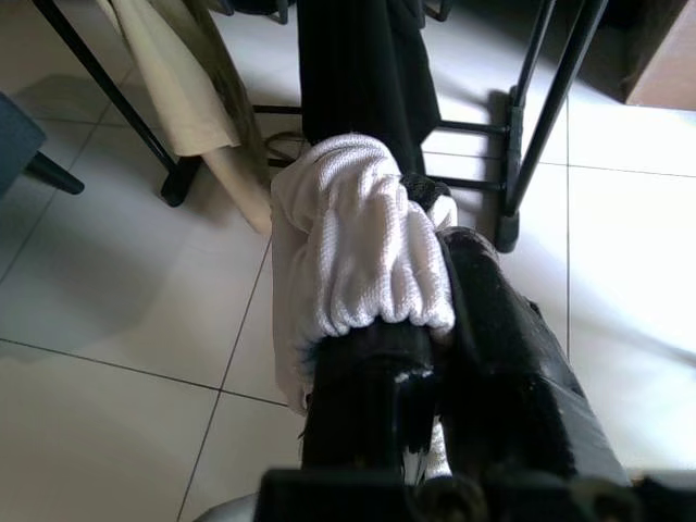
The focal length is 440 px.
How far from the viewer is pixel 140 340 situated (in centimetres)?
83.4

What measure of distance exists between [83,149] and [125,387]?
2.018ft

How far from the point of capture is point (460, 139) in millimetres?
1001

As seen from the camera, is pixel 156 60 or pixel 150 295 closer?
pixel 156 60

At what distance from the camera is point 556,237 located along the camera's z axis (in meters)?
0.872

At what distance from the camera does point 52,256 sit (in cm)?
92.0

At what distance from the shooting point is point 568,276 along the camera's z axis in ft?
2.734

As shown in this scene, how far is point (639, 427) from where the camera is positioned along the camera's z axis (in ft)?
2.292

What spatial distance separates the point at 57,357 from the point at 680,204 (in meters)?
1.279

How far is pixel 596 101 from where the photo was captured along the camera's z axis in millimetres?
1042

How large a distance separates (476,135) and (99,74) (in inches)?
30.05

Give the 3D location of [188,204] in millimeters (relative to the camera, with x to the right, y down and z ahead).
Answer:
(-358, -112, 960)

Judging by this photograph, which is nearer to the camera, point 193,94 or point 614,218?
point 193,94

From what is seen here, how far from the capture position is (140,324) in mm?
847

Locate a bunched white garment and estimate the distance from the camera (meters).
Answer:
[364,256], 0.065 meters

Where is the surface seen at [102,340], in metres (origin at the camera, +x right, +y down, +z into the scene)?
(-0.481, 0.164, 0.839)

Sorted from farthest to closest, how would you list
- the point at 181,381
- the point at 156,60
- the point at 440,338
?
the point at 181,381, the point at 156,60, the point at 440,338

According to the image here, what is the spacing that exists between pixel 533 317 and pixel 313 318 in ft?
0.104
